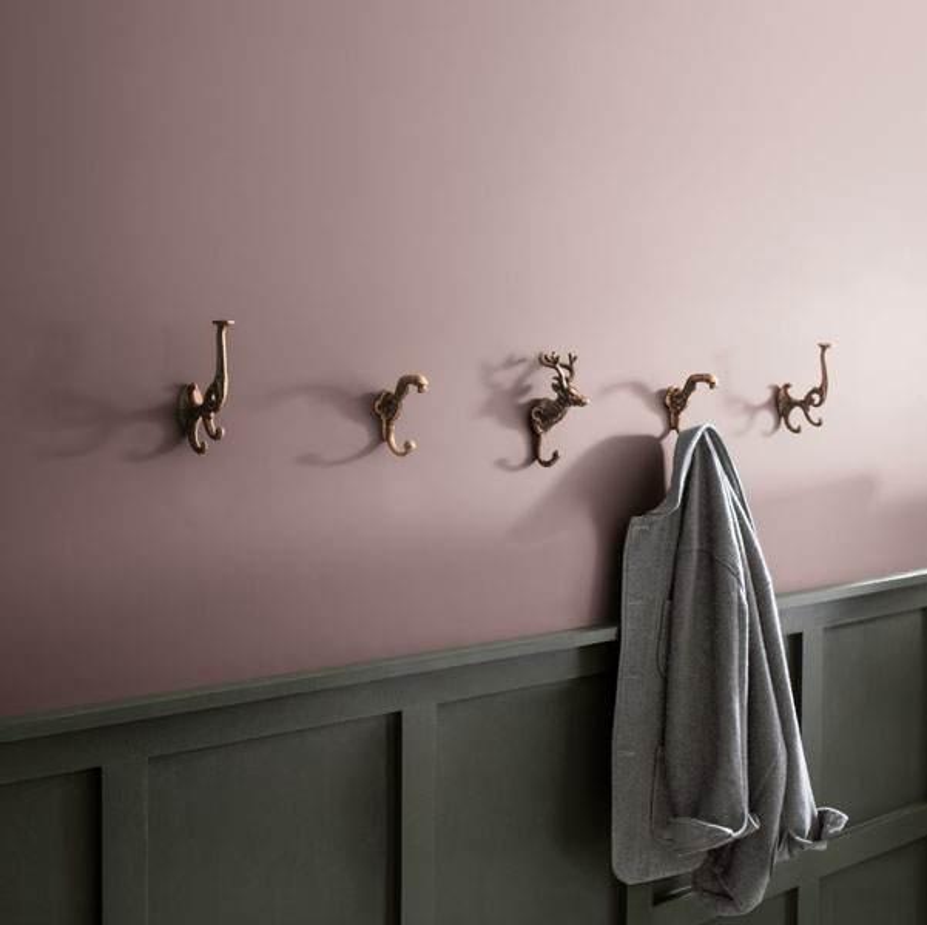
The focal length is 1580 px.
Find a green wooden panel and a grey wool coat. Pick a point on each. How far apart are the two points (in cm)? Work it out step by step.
Green wooden panel: at (875, 716), depth ≈ 295.8 cm
Grey wool coat: at (705, 699), depth ≈ 252.2 cm
Difference across the image ≈ 39.6 cm
Depth difference = 295.8 - 252.2 = 43.6 cm
Straight-line distance = √(difference across the image² + depth difference²) = √(39.6² + 43.6²) = 58.9 cm
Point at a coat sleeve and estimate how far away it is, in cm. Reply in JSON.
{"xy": [705, 708], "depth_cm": 252.1}
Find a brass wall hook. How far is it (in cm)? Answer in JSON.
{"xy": [210, 401], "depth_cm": 210.1}
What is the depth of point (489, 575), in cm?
242.0
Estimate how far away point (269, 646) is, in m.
2.22
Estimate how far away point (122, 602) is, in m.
2.11
